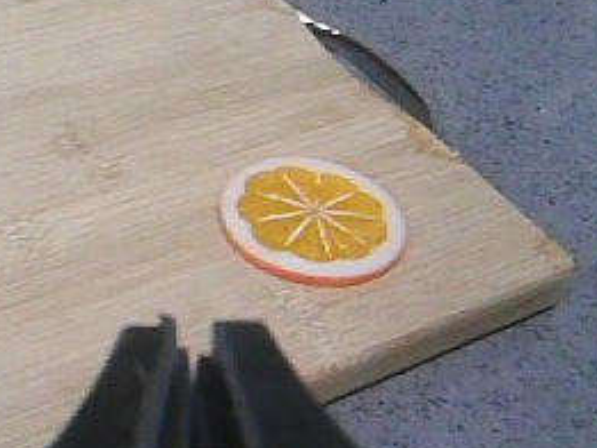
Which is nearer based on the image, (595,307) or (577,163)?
(595,307)

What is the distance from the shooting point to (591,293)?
1.219 feet

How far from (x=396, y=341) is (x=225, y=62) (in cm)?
14.1

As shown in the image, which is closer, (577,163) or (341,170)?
(341,170)

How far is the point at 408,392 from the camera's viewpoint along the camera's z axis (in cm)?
33.0

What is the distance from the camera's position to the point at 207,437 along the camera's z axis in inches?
4.46

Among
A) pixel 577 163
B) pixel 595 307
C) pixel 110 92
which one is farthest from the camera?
pixel 577 163

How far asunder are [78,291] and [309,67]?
0.471 ft

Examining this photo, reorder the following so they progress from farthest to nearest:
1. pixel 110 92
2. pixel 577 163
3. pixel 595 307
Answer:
pixel 577 163, pixel 110 92, pixel 595 307

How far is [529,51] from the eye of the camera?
47.7 centimetres

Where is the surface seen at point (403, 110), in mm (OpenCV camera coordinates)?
(38, -41, 405)

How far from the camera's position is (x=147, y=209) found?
0.348m

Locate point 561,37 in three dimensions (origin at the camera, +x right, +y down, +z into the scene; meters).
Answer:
(0.112, -0.080, 0.491)

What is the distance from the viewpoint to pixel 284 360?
11.4 cm

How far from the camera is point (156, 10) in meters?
0.435

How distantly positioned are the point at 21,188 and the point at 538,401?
167mm

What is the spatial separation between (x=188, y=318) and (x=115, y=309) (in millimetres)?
21

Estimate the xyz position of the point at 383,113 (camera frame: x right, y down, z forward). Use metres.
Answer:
(0.030, -0.040, 0.403)

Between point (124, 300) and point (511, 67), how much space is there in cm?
21.9

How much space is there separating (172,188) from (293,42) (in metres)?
0.102

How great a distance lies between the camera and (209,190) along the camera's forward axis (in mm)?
359

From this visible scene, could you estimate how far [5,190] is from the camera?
0.345 meters
